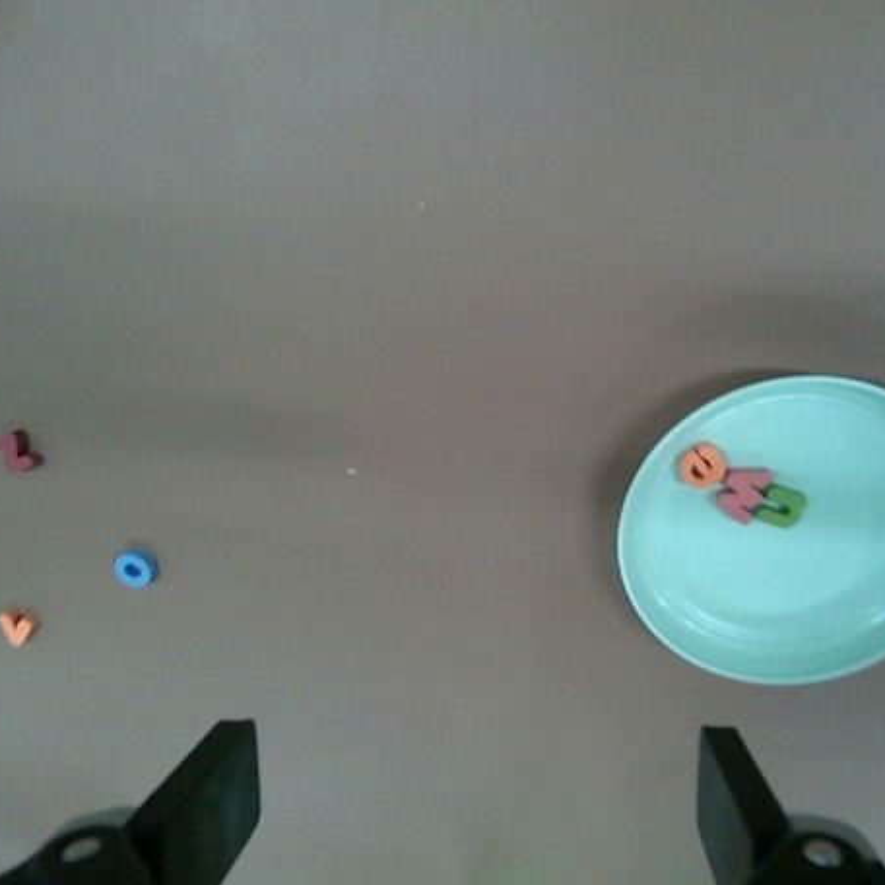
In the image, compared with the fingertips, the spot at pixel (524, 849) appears lower.
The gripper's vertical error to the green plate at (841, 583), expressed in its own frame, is 4.4 centimeters down.
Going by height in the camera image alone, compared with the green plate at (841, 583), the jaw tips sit lower.
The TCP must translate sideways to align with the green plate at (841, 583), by 20.1 centimeters to the right.
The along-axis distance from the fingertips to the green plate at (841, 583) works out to 28.8 centimeters.
